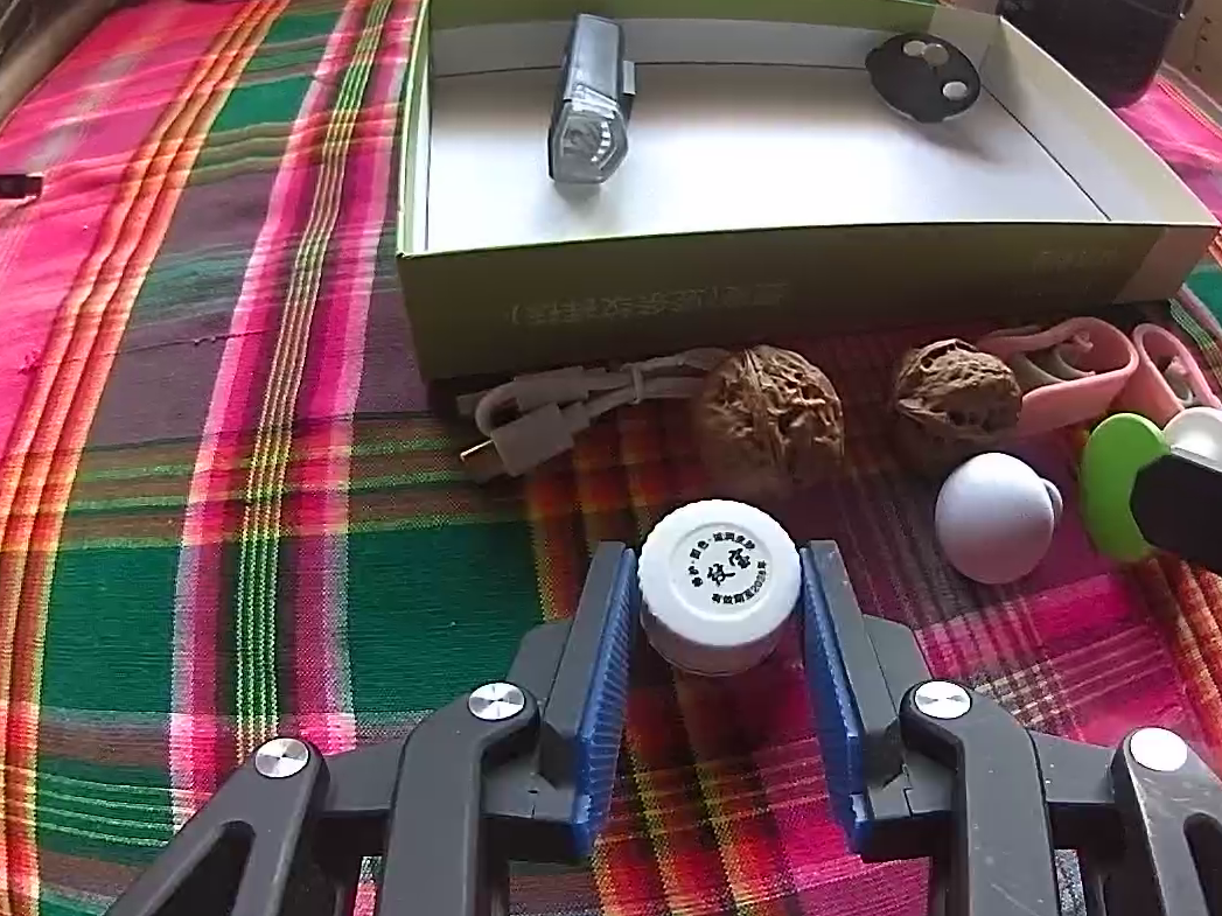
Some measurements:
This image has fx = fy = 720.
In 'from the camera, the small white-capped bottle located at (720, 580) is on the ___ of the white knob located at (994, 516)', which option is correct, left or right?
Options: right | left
left

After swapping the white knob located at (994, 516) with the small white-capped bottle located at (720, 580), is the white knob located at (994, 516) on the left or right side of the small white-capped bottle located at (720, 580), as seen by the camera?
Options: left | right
left

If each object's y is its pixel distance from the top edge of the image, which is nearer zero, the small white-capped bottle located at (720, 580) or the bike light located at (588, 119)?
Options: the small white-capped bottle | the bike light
the bike light

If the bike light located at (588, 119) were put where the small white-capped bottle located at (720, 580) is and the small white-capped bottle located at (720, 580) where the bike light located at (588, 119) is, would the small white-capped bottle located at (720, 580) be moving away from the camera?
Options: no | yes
yes

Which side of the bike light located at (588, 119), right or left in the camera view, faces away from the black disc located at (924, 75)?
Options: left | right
left

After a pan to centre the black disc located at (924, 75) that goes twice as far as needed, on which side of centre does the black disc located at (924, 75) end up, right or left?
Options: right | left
left

